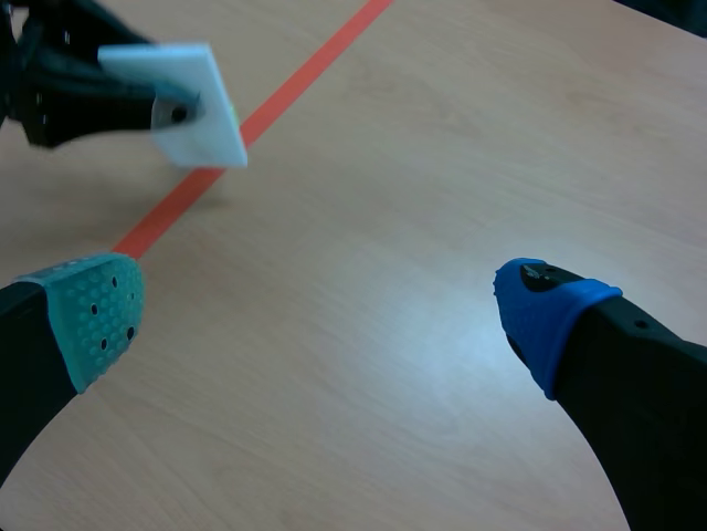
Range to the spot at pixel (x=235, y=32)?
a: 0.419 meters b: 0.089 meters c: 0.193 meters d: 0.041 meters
a
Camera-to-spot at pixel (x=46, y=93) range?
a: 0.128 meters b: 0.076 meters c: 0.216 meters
c
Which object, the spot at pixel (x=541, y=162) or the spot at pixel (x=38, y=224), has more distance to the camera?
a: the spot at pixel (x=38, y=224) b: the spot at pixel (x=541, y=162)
b
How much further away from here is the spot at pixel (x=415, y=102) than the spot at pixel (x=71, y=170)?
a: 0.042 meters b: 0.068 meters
b
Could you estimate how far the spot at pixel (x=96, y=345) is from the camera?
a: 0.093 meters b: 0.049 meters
a
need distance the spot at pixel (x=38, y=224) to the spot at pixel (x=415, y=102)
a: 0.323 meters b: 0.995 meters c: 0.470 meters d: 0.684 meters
a
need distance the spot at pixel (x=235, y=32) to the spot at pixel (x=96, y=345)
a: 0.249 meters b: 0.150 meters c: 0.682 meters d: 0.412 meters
d
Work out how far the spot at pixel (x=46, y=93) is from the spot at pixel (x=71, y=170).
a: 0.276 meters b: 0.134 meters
b
